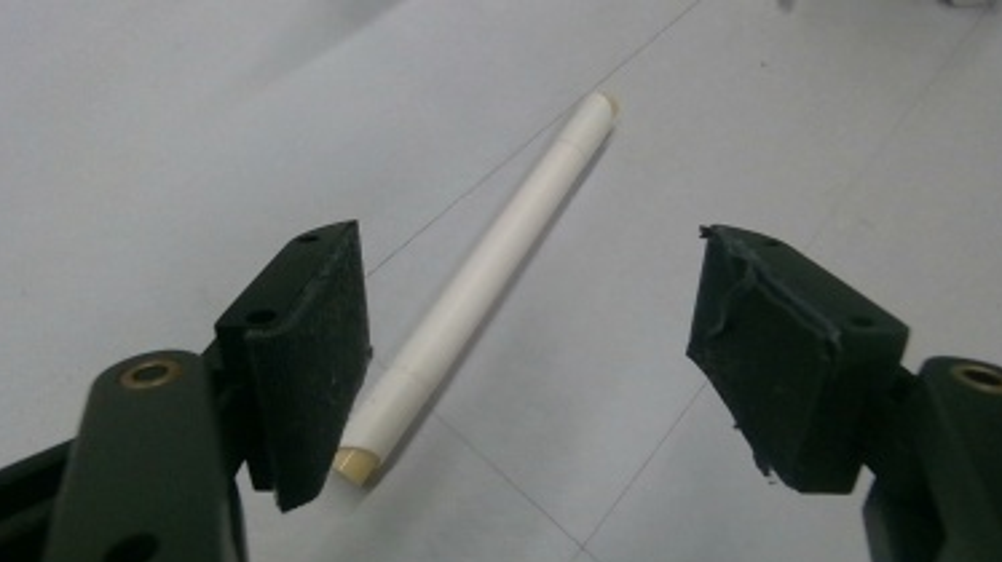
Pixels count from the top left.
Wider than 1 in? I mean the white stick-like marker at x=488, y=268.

Nope.

